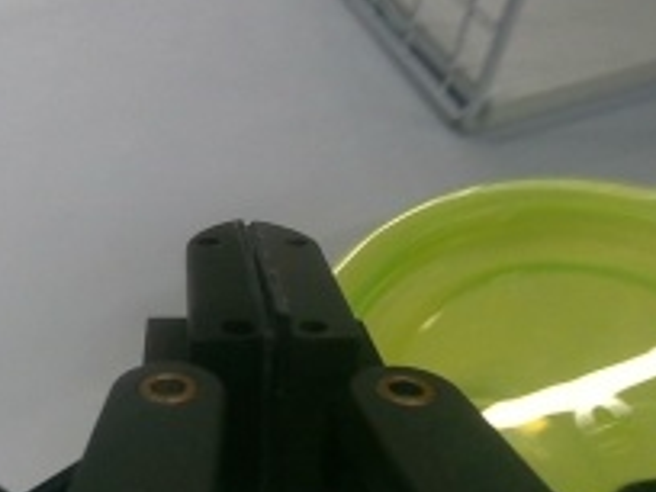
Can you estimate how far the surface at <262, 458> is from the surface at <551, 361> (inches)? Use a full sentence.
In the real scene, the surface at <551, 361> and the surface at <262, 458> are separated by 4.7in, point to point.
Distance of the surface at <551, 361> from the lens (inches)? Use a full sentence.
Relative to the camera, the surface at <551, 361> sits at a depth of 7.4in.
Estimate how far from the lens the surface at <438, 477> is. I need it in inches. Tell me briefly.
Measured from the camera, the surface at <438, 477> is 2.6in away.
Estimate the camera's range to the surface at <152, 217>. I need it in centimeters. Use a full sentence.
The distance from the camera to the surface at <152, 217> is 21.3cm.
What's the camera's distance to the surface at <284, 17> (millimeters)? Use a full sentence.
The z-distance from the camera to the surface at <284, 17> is 281mm.
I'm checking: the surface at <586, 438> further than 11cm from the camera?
Yes.
